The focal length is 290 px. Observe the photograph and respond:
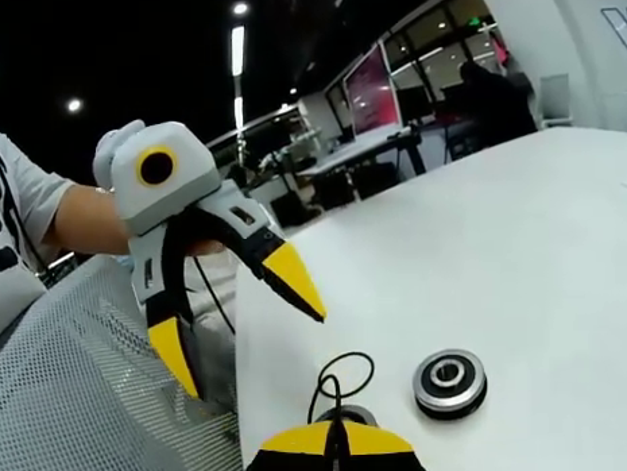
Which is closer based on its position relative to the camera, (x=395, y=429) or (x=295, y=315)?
(x=395, y=429)

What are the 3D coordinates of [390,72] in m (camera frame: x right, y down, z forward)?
(0.163, -0.380, 0.560)

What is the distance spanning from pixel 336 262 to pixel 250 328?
0.141 m

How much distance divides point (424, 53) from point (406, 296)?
3.683 metres

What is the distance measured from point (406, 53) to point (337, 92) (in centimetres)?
131.4

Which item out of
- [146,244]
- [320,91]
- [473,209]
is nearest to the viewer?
[146,244]

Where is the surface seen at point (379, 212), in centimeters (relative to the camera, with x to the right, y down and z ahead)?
(11.6, -4.2, 49.6)

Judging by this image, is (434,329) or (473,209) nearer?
(434,329)

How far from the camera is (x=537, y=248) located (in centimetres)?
21.5

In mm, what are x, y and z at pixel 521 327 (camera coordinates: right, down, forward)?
(142, 58, 151)

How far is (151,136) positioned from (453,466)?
10.37 inches

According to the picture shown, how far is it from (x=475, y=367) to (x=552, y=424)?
0.192 feet

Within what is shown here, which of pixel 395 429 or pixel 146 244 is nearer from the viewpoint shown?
pixel 395 429

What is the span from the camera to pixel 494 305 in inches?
7.19

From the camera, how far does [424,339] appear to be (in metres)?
0.187

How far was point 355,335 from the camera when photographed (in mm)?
225

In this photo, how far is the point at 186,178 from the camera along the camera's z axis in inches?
7.24

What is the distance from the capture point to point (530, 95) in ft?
4.718

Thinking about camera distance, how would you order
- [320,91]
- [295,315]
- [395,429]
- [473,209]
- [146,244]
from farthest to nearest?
[320,91] → [473,209] → [295,315] → [146,244] → [395,429]

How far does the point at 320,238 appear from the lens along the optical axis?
499 millimetres

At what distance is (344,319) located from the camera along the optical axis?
9.95 inches

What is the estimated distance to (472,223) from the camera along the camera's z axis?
1.045ft

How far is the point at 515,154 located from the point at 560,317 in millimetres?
558
